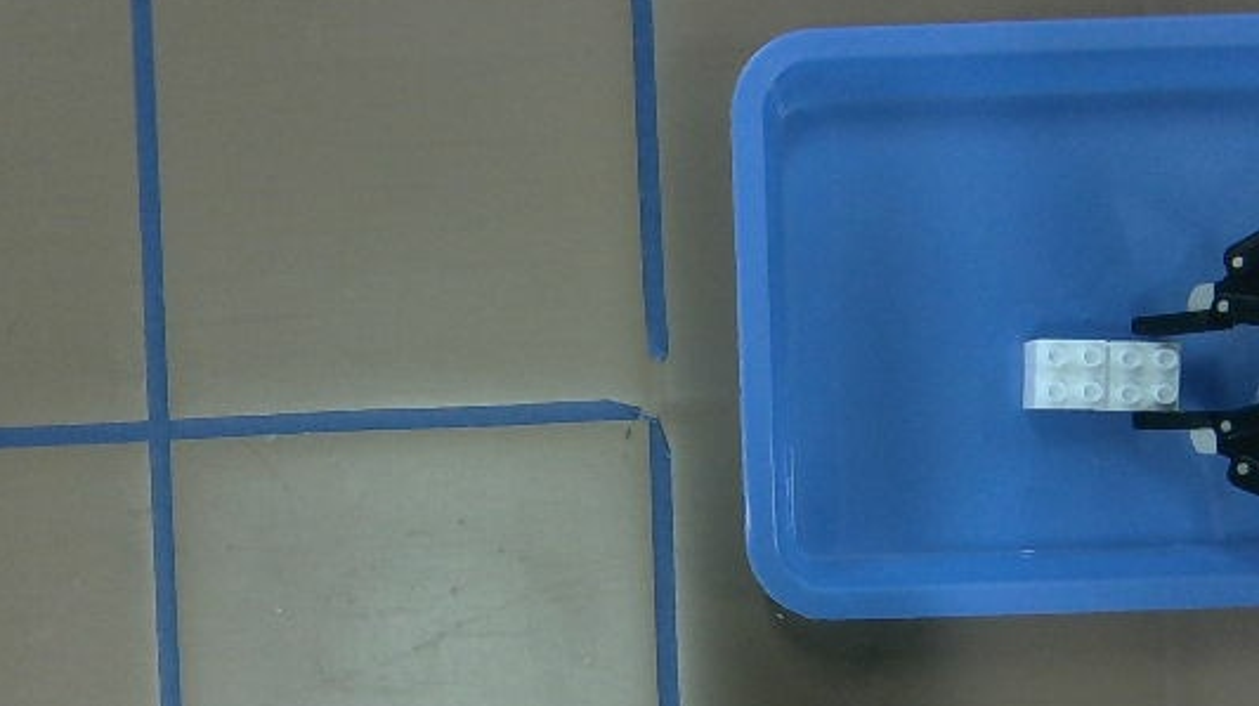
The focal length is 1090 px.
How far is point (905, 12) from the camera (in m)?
0.522
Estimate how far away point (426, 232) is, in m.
0.527
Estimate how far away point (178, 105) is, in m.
0.529
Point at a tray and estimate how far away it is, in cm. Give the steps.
Pixel: (969, 190)
Edge pixels: (1062, 21), (1081, 611)
Size in the image = √((1081 − 1062)² + (611 − 21)²) = 590 px
Real size ≈ 26.5 cm
Distance = focal length × real size / size in the image = 1090 × 26.5 / 590 = 49.0 cm
